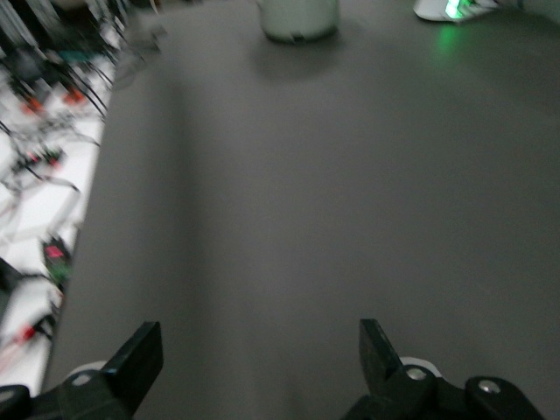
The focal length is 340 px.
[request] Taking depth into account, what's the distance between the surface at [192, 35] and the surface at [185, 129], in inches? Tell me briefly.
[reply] Measured in 3D, the distance from the surface at [192, 35] to the surface at [185, 129] is 23.5 inches.
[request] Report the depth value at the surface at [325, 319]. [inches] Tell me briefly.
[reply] From the lens, the surface at [325, 319] is about 16.3 inches away.
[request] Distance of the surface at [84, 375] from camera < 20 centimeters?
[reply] Yes.
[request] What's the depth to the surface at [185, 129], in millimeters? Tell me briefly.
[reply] The surface at [185, 129] appears at a camera distance of 750 millimeters.
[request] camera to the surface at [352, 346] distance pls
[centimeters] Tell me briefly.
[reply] Looking through the camera, the surface at [352, 346] is about 38.8 centimeters away.
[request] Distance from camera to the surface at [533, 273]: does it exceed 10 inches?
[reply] Yes.
